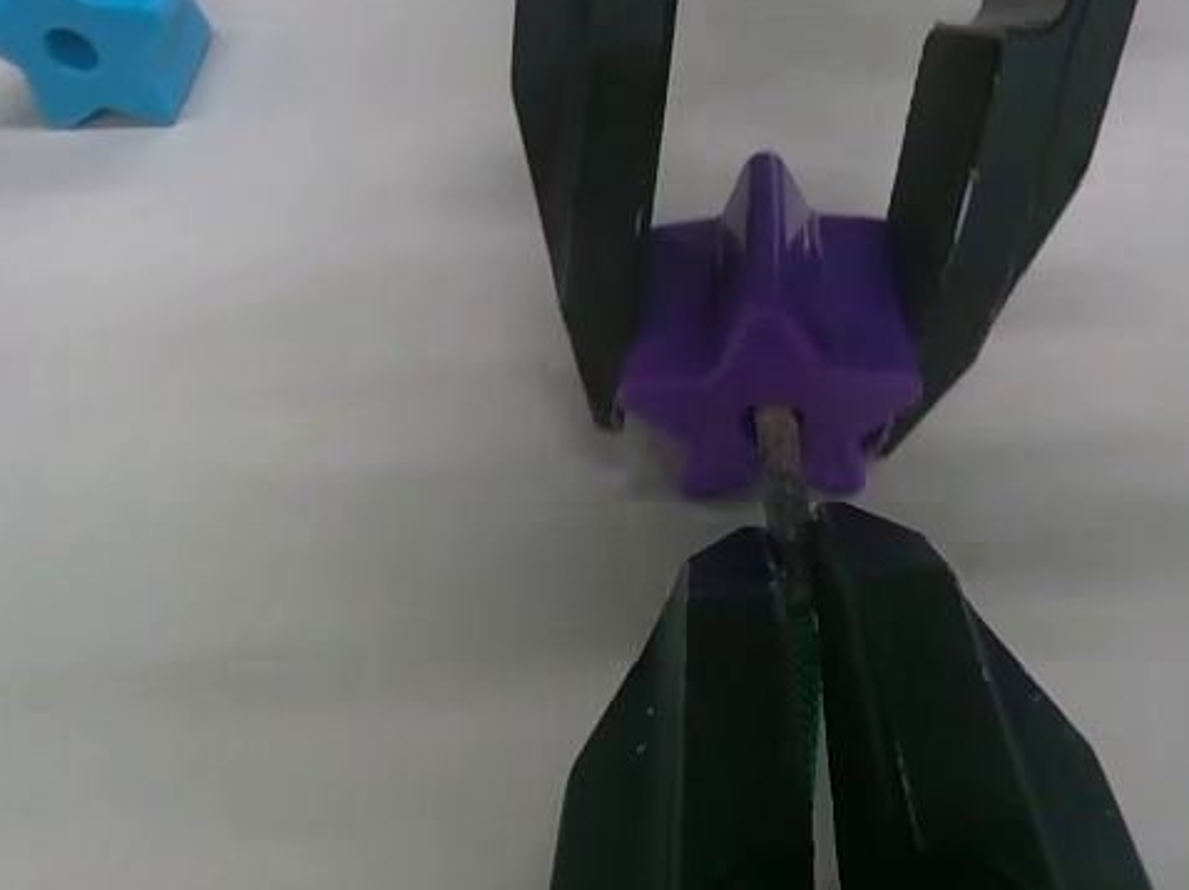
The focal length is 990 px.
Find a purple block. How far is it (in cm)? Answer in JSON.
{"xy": [769, 299], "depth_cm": 9.9}
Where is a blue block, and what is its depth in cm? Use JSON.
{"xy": [85, 3], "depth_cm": 15.6}
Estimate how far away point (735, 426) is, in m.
0.110
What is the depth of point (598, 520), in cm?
11.8
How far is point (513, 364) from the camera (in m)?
0.134
